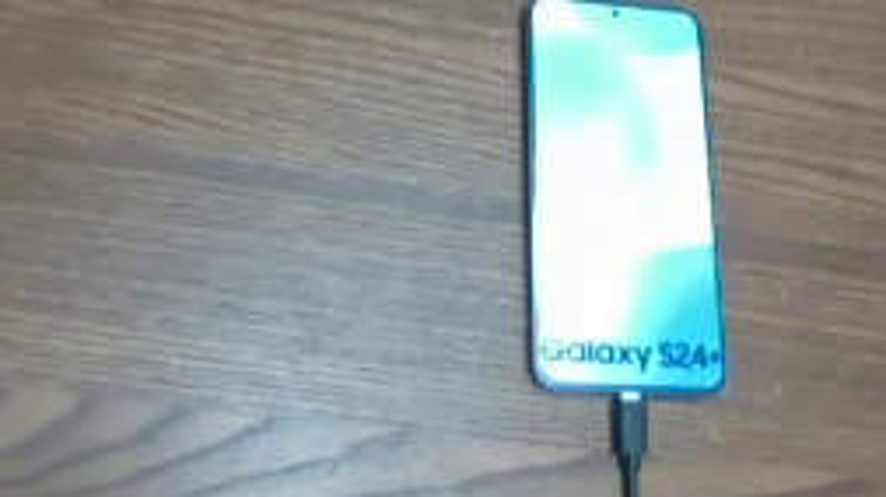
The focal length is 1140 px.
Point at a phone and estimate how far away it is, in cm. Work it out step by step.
Location: (628, 330)
Edge pixels: (623, 3), (629, 388)
Span in pixels = √((629 − 623)² + (388 − 3)²) = 385 px
Actual span ≈ 15.7 cm
Distance from the camera = focal length × actual span ÷ span in pixels = 1140 × 15.7 ÷ 385 = 46.5 cm
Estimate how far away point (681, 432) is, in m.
0.429
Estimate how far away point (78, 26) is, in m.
0.436
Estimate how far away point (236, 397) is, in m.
0.403
